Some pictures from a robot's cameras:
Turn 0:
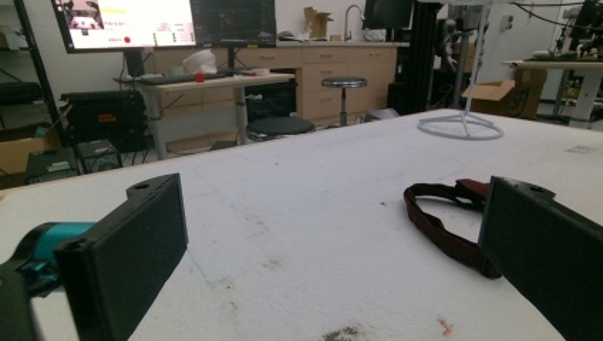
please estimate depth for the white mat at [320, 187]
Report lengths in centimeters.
Measured from the camera, the white mat at [320, 187] is 32.6 cm away.
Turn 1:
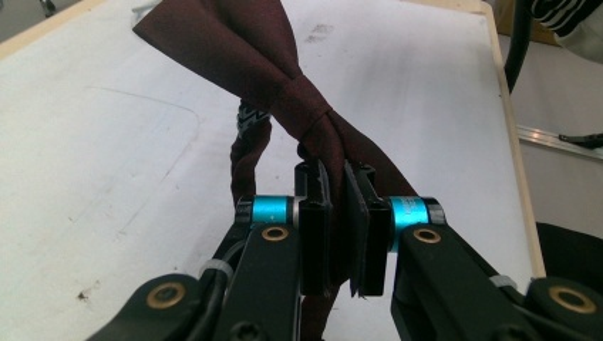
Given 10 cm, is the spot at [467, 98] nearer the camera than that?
Nope.
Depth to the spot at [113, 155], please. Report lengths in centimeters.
The spot at [113, 155] appears at a camera distance of 24.6 cm.
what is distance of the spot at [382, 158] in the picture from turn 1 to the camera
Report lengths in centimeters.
The spot at [382, 158] in the picture from turn 1 has a depth from the camera of 10.6 cm.
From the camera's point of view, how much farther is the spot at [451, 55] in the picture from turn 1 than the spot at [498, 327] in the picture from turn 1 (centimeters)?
The difference in camera distance, the spot at [451, 55] in the picture from turn 1 minus the spot at [498, 327] in the picture from turn 1, is 31.8 cm.
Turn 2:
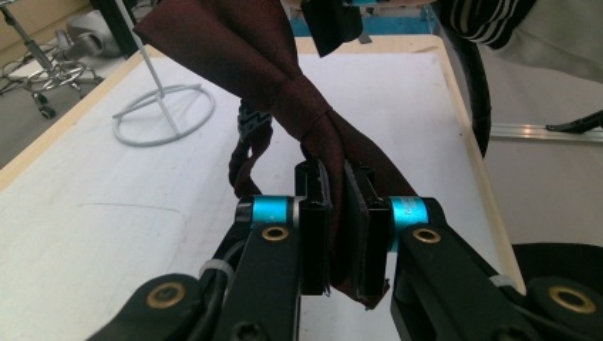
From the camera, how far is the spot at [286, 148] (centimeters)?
Looking through the camera, the spot at [286, 148] is about 35.1 cm away.
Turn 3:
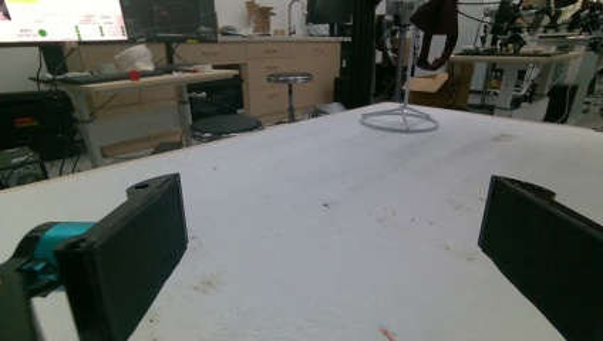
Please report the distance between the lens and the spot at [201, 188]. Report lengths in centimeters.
In this image, the depth of the spot at [201, 188] is roughly 31.7 cm.
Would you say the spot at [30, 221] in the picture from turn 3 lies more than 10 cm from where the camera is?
Yep.
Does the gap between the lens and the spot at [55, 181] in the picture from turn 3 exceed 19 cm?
Yep.
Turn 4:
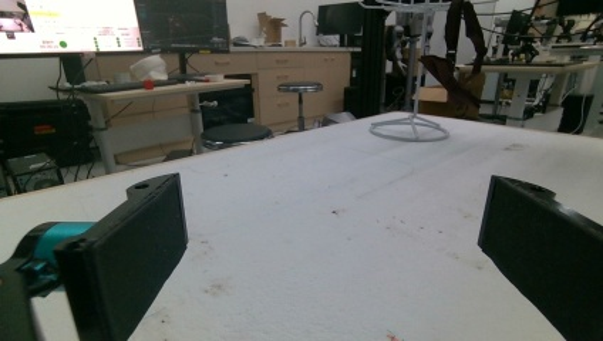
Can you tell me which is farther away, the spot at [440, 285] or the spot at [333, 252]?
For the spot at [440, 285] versus the spot at [333, 252], the deeper object is the spot at [333, 252].
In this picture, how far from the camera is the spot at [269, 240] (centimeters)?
The depth at the spot at [269, 240] is 24.2 cm.
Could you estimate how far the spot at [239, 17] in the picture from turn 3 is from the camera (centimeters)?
Seen from the camera, the spot at [239, 17] in the picture from turn 3 lies at a depth of 303.6 cm.
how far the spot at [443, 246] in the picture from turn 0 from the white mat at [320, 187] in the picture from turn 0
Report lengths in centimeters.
Taking depth into account, the spot at [443, 246] in the picture from turn 0 and the white mat at [320, 187] in the picture from turn 0 are 14.0 cm apart.
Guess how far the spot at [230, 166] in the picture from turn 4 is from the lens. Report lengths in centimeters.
The estimated depth of the spot at [230, 166] in the picture from turn 4 from the camera is 40.2 cm.
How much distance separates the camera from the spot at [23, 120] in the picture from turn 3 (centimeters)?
The spot at [23, 120] in the picture from turn 3 lies at roughly 204.0 cm from the camera.
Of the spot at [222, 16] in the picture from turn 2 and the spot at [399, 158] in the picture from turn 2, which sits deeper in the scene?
Of the spot at [222, 16] in the picture from turn 2 and the spot at [399, 158] in the picture from turn 2, the more remote from the camera is the spot at [399, 158] in the picture from turn 2.
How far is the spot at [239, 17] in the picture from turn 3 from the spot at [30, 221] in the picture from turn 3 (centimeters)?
The distance separating the spot at [239, 17] in the picture from turn 3 and the spot at [30, 221] in the picture from turn 3 is roughly 320.5 cm.
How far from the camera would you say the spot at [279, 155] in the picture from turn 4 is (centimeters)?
Along the camera's viewing axis, the spot at [279, 155] in the picture from turn 4 is 44.0 cm out.
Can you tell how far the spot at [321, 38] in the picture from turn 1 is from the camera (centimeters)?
The distance between the lens and the spot at [321, 38] in the picture from turn 1 is 37.7 cm.
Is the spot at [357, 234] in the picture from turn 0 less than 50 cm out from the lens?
Yep.
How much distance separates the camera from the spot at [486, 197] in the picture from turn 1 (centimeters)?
From where the picture was taken, the spot at [486, 197] in the picture from turn 1 is about 23.7 cm away.
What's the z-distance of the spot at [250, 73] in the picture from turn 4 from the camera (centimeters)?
The spot at [250, 73] in the picture from turn 4 is at a depth of 274.4 cm.
